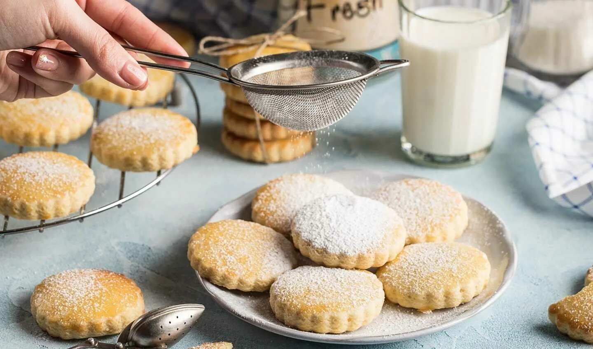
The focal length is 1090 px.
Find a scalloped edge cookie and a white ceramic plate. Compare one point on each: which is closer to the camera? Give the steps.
Scalloped edge cookie: pixel (271, 147), depth: about 79.6 cm
White ceramic plate: pixel (391, 312), depth: about 61.7 cm
Depths: 61.7 < 79.6
Closer: white ceramic plate
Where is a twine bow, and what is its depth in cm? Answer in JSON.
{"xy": [259, 47], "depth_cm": 80.1}
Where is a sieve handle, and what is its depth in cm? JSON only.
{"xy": [159, 66], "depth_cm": 61.5}
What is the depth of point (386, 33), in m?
0.87
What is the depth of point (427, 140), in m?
0.79
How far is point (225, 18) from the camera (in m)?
0.99
